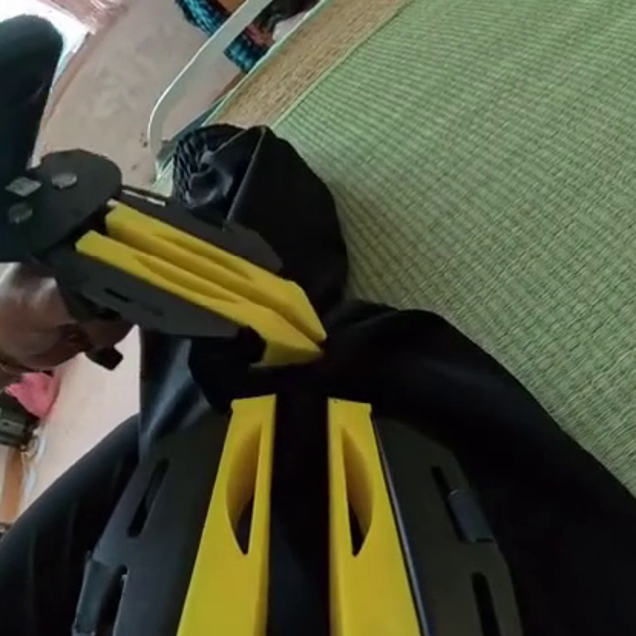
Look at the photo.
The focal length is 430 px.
**Could you estimate how far point x=5, y=593 is from the camera?**
Approximately 26.8cm.

**Could you estimate how far point x=541, y=236 is from the camera?**
Approximately 21.7cm.

**Could you estimate how far point x=167, y=72 is from the camera?**
Approximately 255.4cm.

**Could you estimate how far point x=114, y=445 is from the camera?**
Approximately 35.3cm.

**Could you estimate how far point x=131, y=146 is from the camera?**
Approximately 278.1cm.

**Could you estimate how far point x=337, y=45 is from the camera?**
Approximately 54.5cm.

**Find the distance between point x=439, y=183 and the camera.**
That's 28.9cm.

